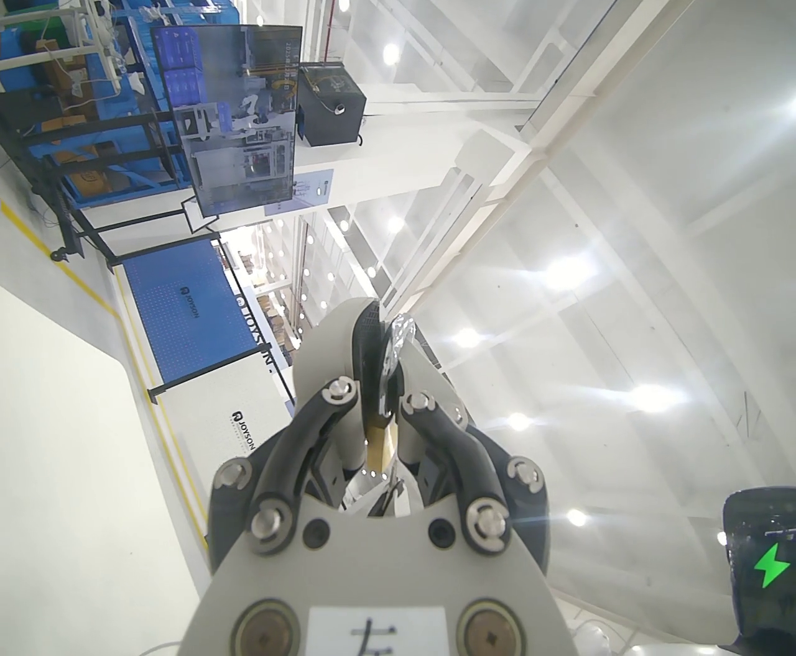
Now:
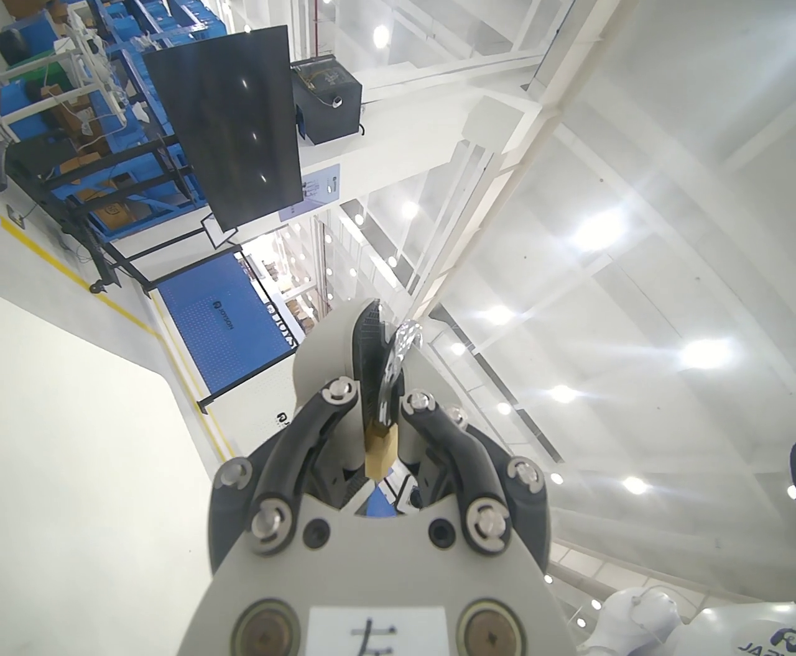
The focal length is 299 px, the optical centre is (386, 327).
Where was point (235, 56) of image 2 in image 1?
[244, 46]
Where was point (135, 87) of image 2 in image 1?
[135, 56]
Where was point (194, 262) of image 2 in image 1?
[167, 243]
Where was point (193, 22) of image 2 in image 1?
[206, 3]
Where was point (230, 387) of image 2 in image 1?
[187, 378]
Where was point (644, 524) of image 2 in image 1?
[582, 556]
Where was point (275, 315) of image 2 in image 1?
[244, 309]
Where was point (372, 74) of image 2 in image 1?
[377, 89]
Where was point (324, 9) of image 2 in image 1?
[339, 17]
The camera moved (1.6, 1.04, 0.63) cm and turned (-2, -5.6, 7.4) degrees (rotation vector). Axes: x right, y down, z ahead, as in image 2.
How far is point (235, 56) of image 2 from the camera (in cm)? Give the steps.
Match in image 1: (244, 46)
Lens distortion: too large to triangulate
Estimated depth ≈ 158.9 cm
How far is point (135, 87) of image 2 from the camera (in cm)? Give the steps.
Match in image 1: (135, 56)
Lens distortion: too large to triangulate
Estimated depth ≈ 259.2 cm
